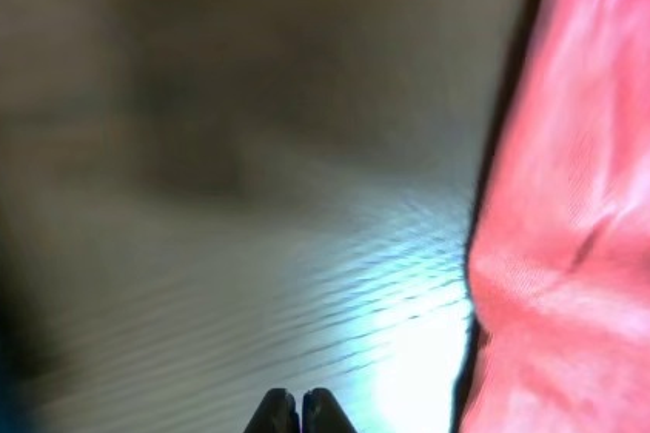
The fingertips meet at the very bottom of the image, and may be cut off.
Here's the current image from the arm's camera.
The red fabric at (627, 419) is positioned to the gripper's right.
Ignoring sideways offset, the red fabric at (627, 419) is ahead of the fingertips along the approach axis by 38 mm.
